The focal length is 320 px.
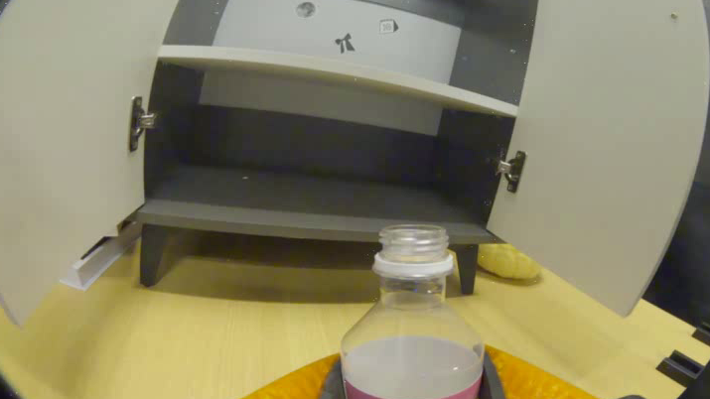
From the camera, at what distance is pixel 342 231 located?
345 mm

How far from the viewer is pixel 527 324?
0.372 m

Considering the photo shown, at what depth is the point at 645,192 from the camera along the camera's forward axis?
191mm

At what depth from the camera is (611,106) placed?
9.14 inches

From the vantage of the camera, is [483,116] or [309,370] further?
[483,116]

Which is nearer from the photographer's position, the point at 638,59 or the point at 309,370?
the point at 309,370

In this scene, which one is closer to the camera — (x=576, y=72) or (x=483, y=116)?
(x=576, y=72)

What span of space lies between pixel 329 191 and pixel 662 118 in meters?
0.447

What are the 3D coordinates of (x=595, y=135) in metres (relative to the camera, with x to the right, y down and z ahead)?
(0.246, -0.076, 0.253)

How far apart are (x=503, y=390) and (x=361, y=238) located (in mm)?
266

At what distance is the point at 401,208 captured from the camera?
0.453m

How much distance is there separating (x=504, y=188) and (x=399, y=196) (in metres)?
0.184

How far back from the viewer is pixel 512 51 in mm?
412

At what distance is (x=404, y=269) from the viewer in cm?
11.3

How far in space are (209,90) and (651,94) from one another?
0.638 m

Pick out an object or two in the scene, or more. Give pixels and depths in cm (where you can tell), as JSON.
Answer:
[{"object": "cabinet", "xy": [322, 130], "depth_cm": 57.5}, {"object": "clear capless bottle", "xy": [412, 387]}]

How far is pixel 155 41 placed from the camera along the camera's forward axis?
242 mm

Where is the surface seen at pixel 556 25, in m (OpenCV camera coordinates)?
(0.267, -0.277, 0.309)
